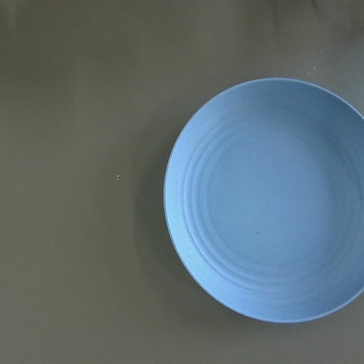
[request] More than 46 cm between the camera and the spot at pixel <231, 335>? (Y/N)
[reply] N
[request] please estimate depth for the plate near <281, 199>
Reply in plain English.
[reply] The depth is 35.4 cm.
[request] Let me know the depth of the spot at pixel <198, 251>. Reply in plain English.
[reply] Roughly 32.6 cm.
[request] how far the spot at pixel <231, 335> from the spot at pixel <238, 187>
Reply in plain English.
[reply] About 14.0 cm, straight-line.
